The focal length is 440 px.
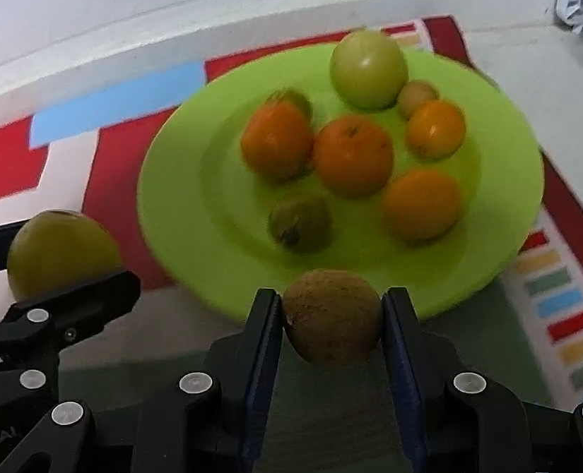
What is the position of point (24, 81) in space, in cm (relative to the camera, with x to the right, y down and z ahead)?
(-23.0, -12.1, 30.1)

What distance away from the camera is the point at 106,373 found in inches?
7.26

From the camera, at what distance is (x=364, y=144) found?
0.200 meters

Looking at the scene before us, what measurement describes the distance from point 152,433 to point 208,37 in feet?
0.991

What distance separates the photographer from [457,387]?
0.244 feet

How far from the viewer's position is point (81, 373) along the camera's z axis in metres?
0.185

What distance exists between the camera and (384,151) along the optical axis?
20.2 cm

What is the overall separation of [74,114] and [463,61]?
30.5 centimetres

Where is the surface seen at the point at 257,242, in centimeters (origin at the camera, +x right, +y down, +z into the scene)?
(-1.6, 0.3, 21.1)

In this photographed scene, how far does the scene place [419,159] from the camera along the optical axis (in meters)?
0.228

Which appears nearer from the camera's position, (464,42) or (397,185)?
(397,185)

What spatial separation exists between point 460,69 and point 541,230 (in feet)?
0.405

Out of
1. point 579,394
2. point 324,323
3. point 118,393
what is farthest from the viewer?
point 118,393

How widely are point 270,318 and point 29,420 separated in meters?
0.066

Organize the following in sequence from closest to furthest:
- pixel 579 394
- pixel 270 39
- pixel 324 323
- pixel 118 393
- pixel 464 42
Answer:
pixel 324 323 → pixel 579 394 → pixel 118 393 → pixel 464 42 → pixel 270 39

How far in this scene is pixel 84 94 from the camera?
0.315 meters

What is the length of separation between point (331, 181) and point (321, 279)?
0.342ft

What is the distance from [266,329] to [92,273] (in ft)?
0.265

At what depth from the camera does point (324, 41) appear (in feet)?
0.990

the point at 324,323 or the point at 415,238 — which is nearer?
the point at 324,323

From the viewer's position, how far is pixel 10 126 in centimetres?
31.5

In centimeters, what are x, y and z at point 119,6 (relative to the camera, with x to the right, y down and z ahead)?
(-13.8, -17.2, 28.4)

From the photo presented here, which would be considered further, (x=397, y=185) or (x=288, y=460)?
(x=397, y=185)
